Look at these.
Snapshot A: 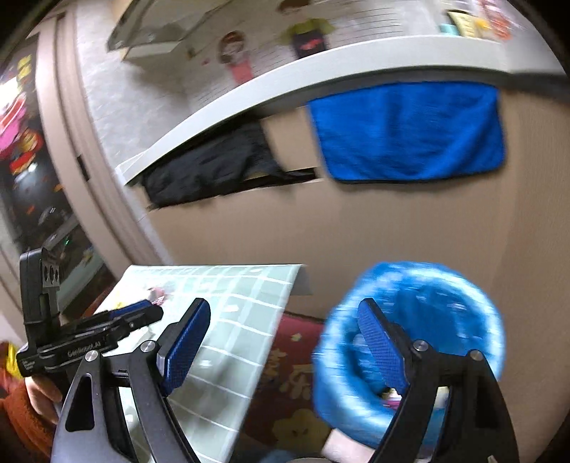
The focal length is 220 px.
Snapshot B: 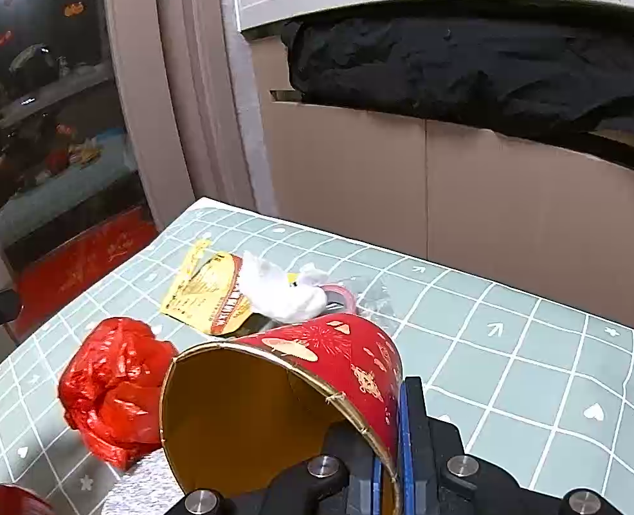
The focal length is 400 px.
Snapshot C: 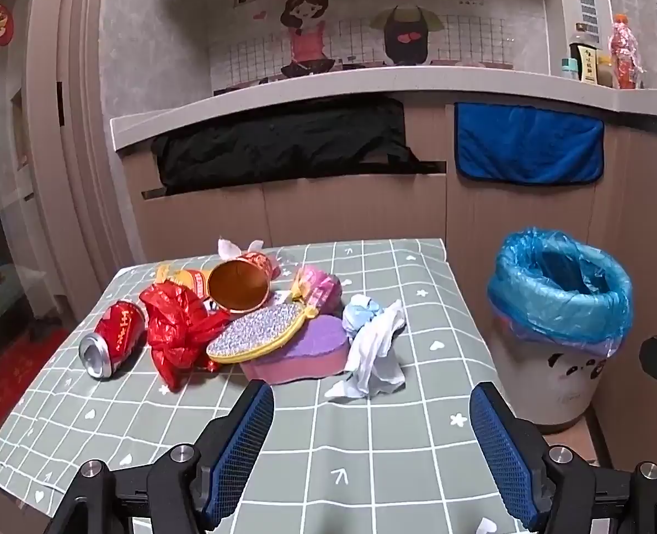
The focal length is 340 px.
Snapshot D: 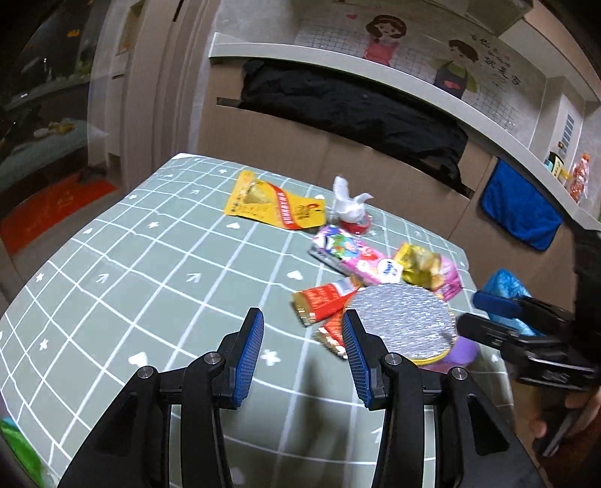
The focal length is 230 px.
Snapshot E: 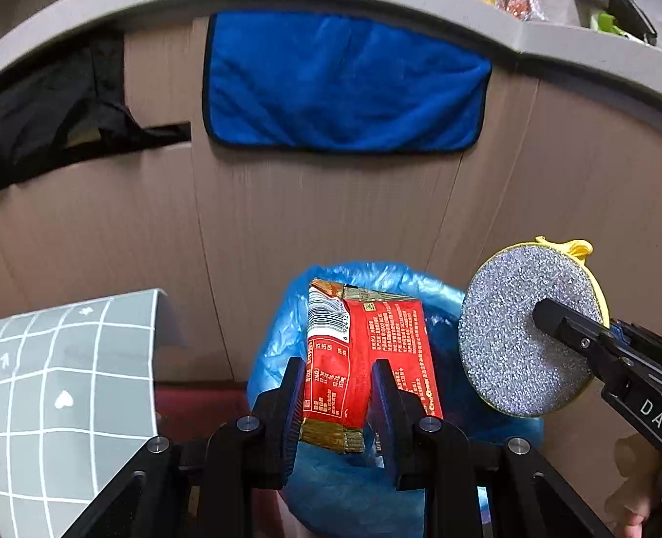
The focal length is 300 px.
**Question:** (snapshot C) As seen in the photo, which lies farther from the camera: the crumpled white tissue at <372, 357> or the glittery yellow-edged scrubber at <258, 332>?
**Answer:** The glittery yellow-edged scrubber

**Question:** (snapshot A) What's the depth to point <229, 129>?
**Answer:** Roughly 44.7 cm

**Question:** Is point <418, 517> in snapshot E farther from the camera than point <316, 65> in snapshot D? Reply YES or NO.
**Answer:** NO

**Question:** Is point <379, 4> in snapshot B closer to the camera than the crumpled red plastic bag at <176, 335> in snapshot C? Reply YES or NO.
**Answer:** NO

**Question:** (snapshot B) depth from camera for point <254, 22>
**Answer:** Roughly 75.0 cm

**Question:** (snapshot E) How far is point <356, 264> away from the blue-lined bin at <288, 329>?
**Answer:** Roughly 10.0 cm

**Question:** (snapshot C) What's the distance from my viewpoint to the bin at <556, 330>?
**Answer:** Roughly 38.1 cm

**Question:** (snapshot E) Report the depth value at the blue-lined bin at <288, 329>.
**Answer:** Roughly 22.2 cm

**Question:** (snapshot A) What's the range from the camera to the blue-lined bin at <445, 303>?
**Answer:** Roughly 23.9 cm

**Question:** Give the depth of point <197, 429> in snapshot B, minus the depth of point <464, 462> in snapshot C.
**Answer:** -8.9 cm

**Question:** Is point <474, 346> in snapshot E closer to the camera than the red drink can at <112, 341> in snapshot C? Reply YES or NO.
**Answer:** YES

